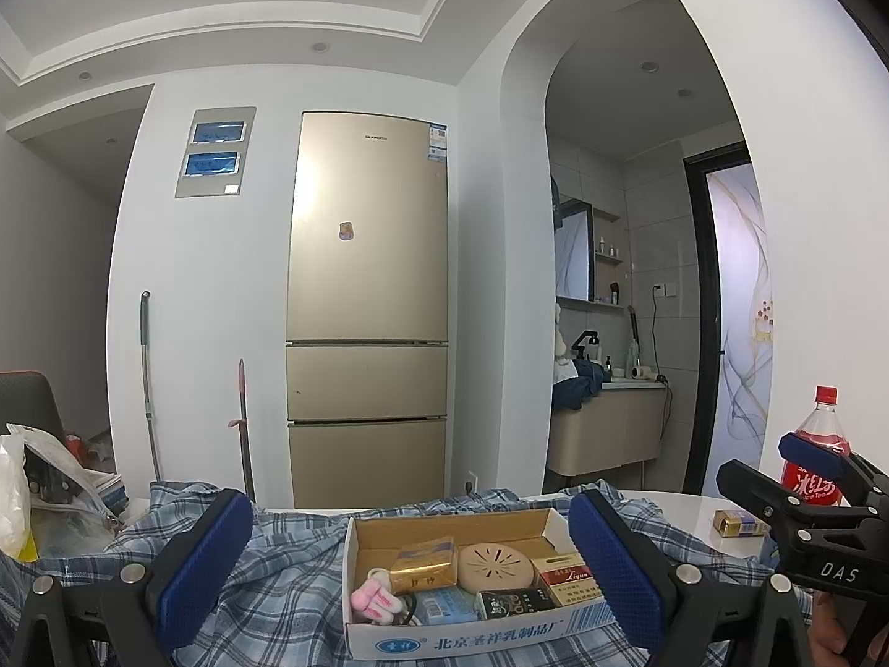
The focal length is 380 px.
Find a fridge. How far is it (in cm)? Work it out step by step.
Pixel: (368, 305)
Endpoints: (287, 310), (447, 310)
Size in the image = 447 - 287 = 160 px
Physical size: about 51.6 cm
Distance from the camera = focal length * physical size / size in the image = 380 * 51.6 / 160 = 122.5 cm
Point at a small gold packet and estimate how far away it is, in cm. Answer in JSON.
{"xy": [427, 565], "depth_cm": 28.4}
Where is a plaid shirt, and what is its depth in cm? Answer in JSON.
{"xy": [269, 666], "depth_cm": 20.8}
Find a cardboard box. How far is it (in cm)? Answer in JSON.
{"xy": [536, 531], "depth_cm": 42.3}
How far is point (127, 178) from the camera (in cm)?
126.7
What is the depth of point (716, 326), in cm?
152.8
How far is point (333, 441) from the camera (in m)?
1.180
